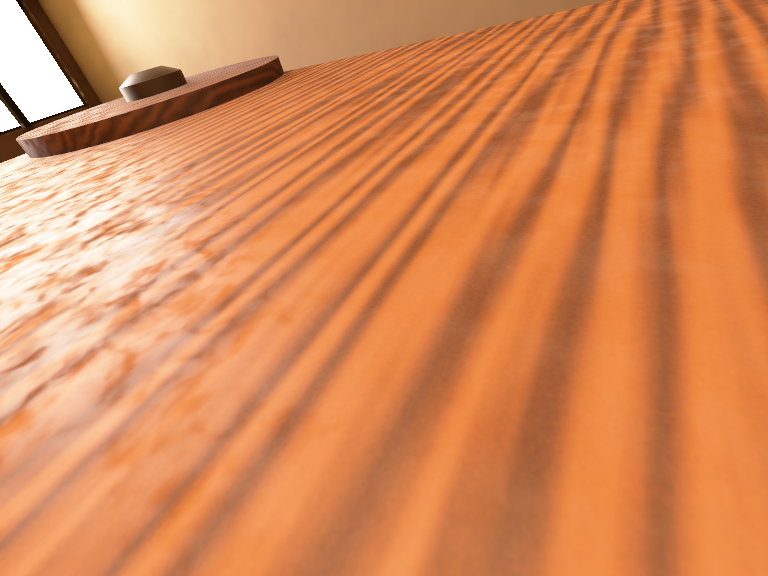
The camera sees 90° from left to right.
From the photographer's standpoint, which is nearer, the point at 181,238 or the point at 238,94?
the point at 181,238

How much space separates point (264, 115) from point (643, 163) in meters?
0.827

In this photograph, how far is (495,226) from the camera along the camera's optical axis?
0.294 metres

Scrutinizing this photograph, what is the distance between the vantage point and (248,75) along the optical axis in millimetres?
1311

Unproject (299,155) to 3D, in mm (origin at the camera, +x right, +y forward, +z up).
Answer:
(-125, 572, 196)

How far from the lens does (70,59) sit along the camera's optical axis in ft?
10.584

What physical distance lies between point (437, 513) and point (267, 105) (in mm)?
1087

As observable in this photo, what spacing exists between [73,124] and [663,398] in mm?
1663

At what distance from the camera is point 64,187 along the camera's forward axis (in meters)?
0.789

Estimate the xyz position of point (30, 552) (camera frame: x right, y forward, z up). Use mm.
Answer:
(-157, 172, -118)

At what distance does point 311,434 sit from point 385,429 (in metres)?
0.037

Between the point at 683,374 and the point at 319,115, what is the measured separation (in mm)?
752

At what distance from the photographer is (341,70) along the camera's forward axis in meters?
1.224

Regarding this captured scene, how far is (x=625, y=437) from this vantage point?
5.97 inches

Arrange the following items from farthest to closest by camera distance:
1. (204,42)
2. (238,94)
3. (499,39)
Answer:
(204,42) > (238,94) > (499,39)

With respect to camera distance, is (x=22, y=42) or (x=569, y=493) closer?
(x=569, y=493)

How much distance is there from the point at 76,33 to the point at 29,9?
33.6cm

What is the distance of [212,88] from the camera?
1.223m

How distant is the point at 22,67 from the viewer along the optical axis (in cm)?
301.6

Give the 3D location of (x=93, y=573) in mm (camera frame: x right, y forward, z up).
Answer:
(-119, 158, -117)

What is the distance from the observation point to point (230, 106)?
1.166 m

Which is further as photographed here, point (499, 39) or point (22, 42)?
point (22, 42)

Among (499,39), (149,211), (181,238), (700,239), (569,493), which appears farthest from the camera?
(499,39)
